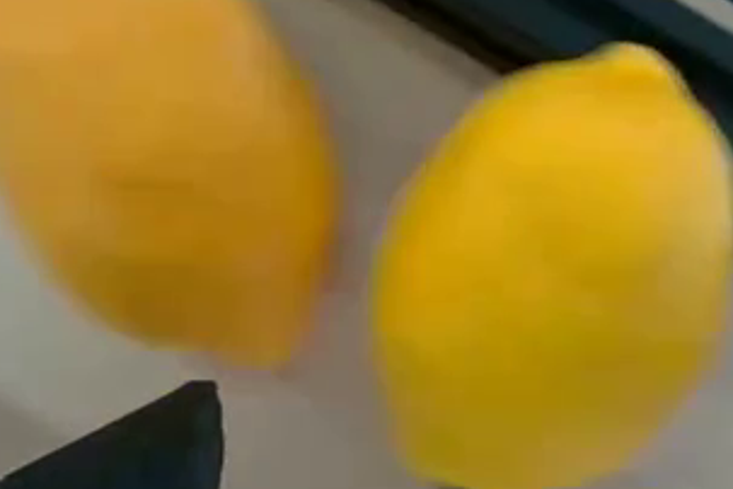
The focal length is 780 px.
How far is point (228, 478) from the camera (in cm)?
13.9
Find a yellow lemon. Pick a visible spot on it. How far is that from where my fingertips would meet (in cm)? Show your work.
Where the fingertips would meet: pixel (500, 428), depth ≈ 10.9 cm
Yellow lemon: pixel (562, 240), depth ≈ 10.4 cm
Forward = object depth - fingertip depth = 10.4 - 10.9 = -0.5 cm
Right of the fingertips ≈ 0.8 cm
Down from the fingertips ≈ -2.6 cm
Distance = √(forward² + right² + down²) = √((-0.5)² + 0.8² + (-2.6)²) = 2.8 cm
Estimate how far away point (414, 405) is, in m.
0.112
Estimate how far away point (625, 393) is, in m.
0.107
